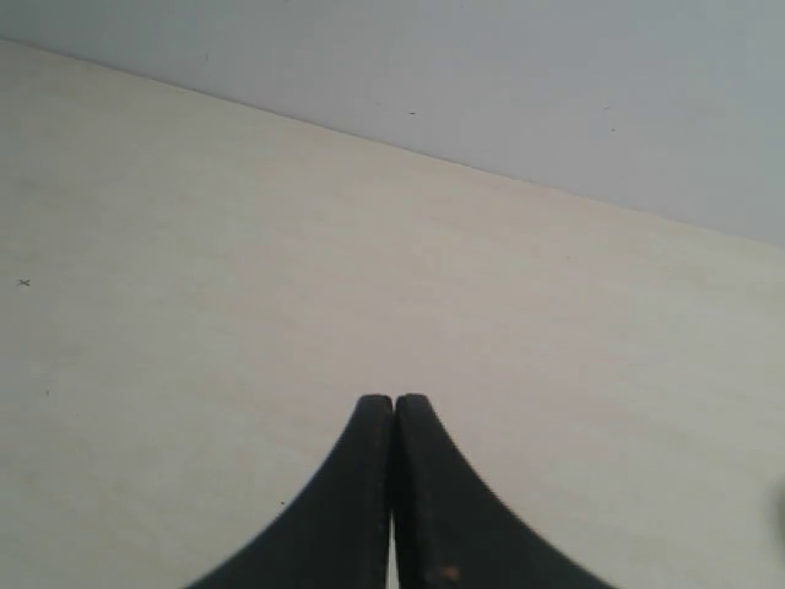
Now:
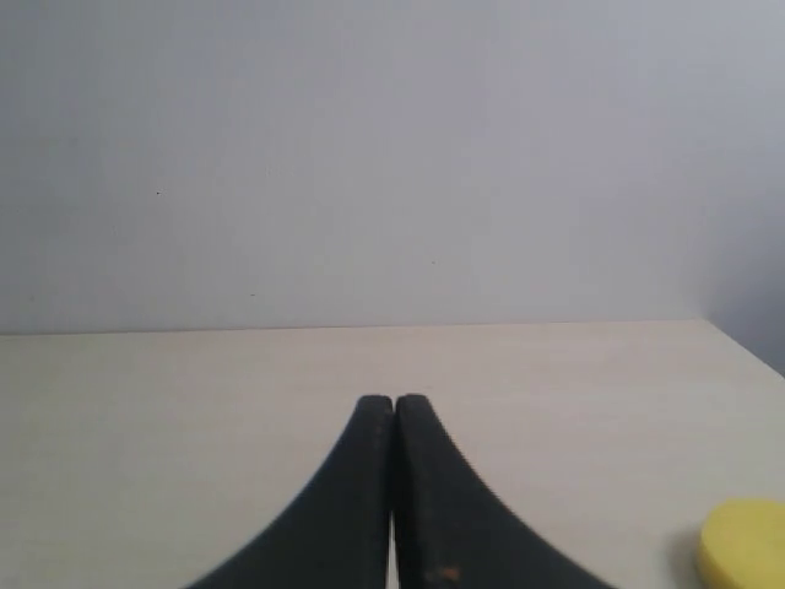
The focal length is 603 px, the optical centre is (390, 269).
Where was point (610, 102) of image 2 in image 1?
out of view
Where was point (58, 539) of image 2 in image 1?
[205, 281]
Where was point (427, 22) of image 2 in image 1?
out of view
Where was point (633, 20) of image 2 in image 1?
out of view
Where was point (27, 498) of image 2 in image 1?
[183, 239]
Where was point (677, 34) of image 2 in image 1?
out of view
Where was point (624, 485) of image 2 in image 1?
[752, 417]
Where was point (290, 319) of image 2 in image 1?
[441, 152]
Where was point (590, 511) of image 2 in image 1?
[708, 428]
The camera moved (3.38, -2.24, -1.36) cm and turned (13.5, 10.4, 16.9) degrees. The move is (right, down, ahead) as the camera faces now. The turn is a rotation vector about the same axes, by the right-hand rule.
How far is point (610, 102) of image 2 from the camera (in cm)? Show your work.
In image 1: out of view, so can't triangulate
Depth by eye ~ 61.8 cm
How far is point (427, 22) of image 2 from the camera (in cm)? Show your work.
In image 1: out of view, so can't triangulate
Depth by eye ~ 58.3 cm
